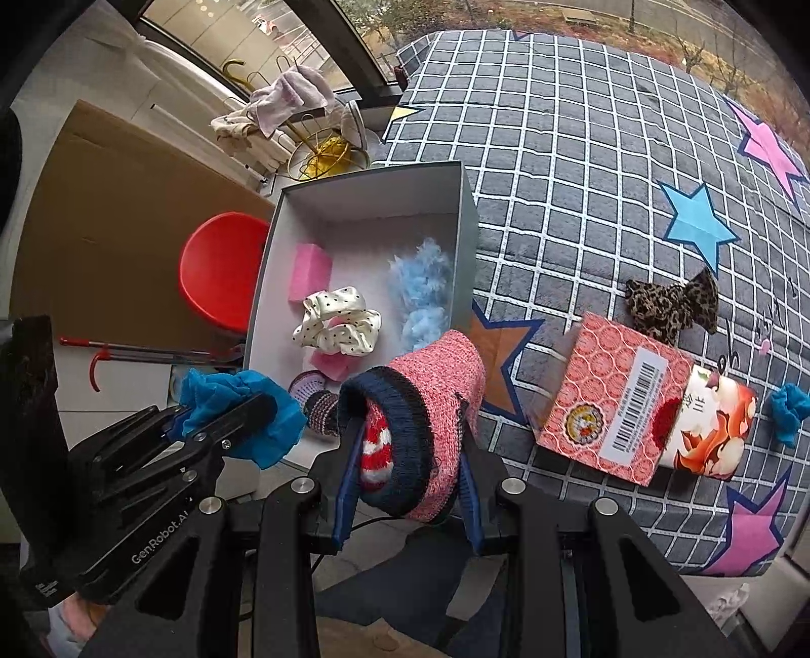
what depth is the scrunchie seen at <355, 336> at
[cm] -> around 29.6 cm
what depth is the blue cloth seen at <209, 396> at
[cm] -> around 12.0 cm
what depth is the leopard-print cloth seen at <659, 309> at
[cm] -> around 21.5 cm
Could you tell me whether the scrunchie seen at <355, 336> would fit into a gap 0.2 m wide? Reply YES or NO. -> YES
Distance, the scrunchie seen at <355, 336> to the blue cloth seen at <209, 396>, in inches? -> around 7.2 in
